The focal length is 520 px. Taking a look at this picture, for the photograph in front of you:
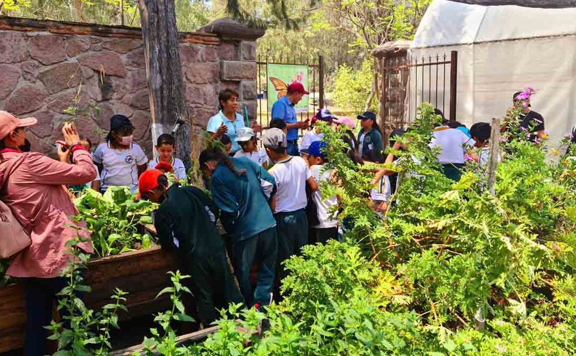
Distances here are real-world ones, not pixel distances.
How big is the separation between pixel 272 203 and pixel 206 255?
0.92 metres

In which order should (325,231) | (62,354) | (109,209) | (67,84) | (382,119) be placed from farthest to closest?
(382,119) → (67,84) → (325,231) → (109,209) → (62,354)

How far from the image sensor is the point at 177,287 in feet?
7.63

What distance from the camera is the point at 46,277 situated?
3.13 meters

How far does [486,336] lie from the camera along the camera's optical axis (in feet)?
7.06

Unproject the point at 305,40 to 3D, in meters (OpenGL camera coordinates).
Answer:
(1.27, 9.76, -36.50)

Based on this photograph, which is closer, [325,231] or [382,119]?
[325,231]

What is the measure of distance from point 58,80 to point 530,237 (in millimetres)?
5150

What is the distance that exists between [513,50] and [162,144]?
740 centimetres

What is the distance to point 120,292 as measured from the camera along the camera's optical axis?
245 centimetres

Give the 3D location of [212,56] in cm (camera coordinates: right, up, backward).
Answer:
(-101, 163, -688)

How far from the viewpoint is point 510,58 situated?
31.7 ft

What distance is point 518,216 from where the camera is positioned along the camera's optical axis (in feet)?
9.45

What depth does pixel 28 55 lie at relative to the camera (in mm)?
5566

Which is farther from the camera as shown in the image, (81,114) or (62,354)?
(81,114)

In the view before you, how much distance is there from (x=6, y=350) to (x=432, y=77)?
10.5m

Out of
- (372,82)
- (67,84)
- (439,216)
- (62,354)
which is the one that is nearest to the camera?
(62,354)

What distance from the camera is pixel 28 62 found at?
18.3 ft

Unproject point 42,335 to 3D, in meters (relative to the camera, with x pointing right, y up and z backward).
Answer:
(-1.51, -0.97, -3.18)

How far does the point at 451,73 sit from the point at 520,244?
6.62m

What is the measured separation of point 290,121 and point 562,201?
3933mm

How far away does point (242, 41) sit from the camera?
23.1ft

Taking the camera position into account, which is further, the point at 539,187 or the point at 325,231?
the point at 325,231
